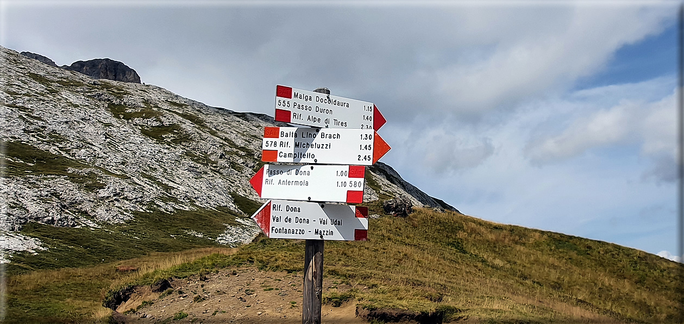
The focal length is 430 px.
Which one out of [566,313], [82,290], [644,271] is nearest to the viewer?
[566,313]

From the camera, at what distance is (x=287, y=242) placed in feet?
90.3

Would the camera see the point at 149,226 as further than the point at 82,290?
Yes

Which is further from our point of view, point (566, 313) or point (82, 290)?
point (82, 290)

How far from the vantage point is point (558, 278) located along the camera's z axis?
2922 centimetres

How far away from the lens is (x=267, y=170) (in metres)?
8.52

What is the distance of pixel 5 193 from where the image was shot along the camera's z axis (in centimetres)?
3853

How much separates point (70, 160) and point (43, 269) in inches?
1287

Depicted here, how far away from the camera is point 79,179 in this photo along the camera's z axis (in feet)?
158

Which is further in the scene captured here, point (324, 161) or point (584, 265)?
point (584, 265)

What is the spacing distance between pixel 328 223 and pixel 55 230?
3643 centimetres

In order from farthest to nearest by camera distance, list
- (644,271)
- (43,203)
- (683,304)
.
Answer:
(43,203)
(644,271)
(683,304)

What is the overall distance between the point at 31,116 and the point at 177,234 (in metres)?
40.6

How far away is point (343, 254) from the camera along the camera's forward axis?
982 inches

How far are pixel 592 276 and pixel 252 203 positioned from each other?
50.6 meters

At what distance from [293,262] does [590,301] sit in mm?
16214

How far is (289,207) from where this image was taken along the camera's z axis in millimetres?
8320

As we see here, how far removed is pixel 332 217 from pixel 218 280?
11.0 m

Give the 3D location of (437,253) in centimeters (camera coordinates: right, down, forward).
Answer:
(726, 699, 3300)

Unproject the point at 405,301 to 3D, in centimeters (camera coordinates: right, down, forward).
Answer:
(218, 482, 1493)

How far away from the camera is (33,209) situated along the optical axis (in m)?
37.3

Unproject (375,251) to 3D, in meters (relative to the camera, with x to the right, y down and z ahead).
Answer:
(2.16, 5.76, 27.66)

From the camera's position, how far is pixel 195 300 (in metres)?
15.5
